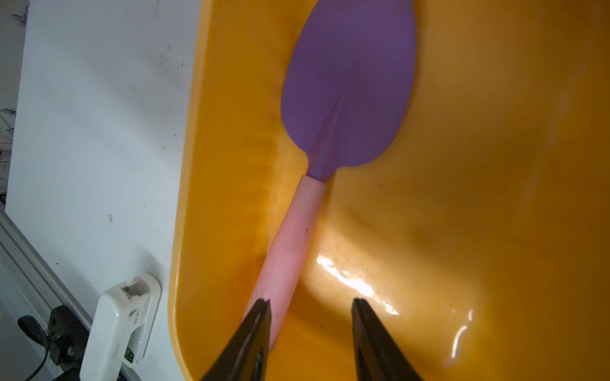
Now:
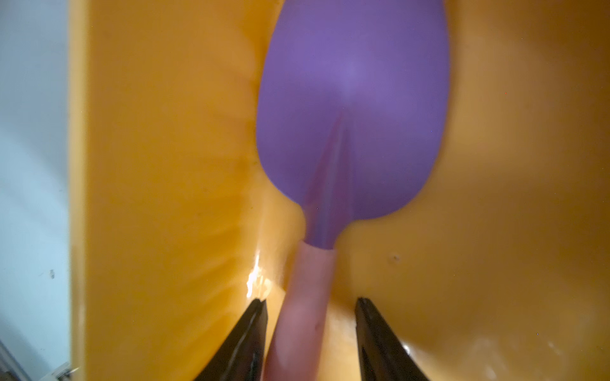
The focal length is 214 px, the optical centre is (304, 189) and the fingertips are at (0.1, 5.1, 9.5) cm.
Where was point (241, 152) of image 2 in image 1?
[272, 109]
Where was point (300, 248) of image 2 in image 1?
[302, 179]
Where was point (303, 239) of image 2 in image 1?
[305, 174]
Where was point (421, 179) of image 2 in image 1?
[391, 137]
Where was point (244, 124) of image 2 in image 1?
[275, 86]
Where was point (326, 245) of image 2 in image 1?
[320, 178]
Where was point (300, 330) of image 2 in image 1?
[295, 229]
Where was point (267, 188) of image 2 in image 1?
[288, 141]
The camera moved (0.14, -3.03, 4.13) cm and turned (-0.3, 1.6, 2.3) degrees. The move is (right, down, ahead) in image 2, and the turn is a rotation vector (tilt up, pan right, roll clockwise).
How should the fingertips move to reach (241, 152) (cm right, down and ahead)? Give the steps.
Same point in image 1: (272, 109)
Lens distortion: small, but non-square pixels can throw off triangulation
Depth by eye ≈ 9.1 cm
Right of the camera = (x - centre x) * depth / focal length = (241 - 304) * 9.1 / 214 = -2.7 cm
Down from the camera = (y - centre y) * depth / focal length = (152 - 189) * 9.1 / 214 = -1.6 cm
Offset = (right, down, depth) - fingertips = (-2.7, -1.6, 9.1) - (0.1, 5.1, 9.5) = (-2.8, -6.7, -0.4) cm
Would closing now pinch that exact spot? no
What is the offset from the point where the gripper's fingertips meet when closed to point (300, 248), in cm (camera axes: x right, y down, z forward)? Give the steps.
Same point in image 1: (302, 179)
Lens distortion: small
With the camera's turn undone = (302, 179) rotated by (0.3, -1.6, -2.3) degrees = (296, 178)
Shift in y = 178 - 248 = -70 px
Pixels from centre = 178 - 189 = -11 px
Depth = (focal length * move down - pixels from centre * move ahead) / shift = (214 * (-3.03) - (-11) * 4.13) / (-70) = (-648.42 - (-45.43)) / (-70) = -602.99 / (-70) = 8.6 cm
Right of the camera ≈ -0.2 cm
Down from the camera ≈ 2.2 cm
Offset = (right, down, depth) - fingertips = (-0.2, 2.2, 8.6) - (0.1, 5.1, 9.5) = (-0.3, -2.9, -0.9) cm
Would closing now pinch that exact spot? no
